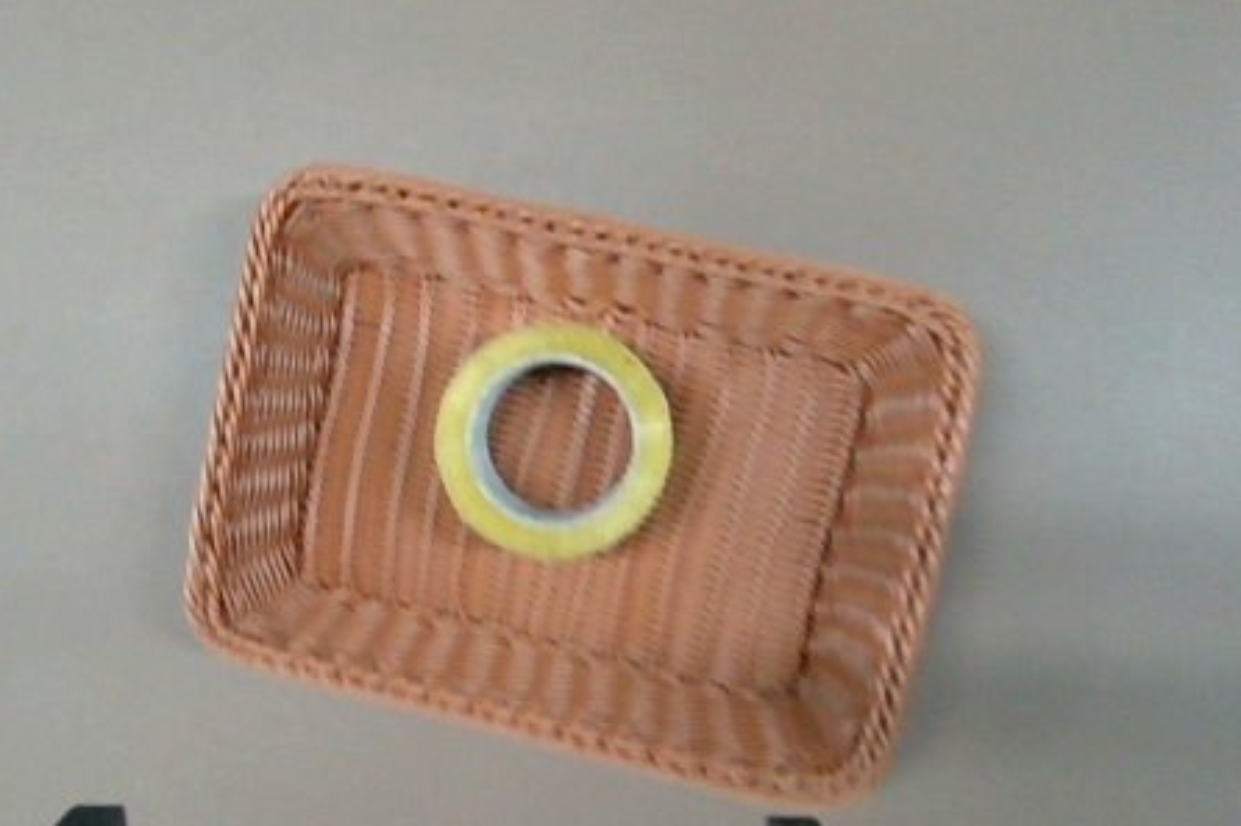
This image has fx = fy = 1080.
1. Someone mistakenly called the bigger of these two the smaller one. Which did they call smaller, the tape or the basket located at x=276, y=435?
the basket
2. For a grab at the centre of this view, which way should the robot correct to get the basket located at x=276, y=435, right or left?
left
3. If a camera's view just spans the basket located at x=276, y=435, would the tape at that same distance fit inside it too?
yes
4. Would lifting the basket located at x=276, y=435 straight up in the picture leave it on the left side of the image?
yes
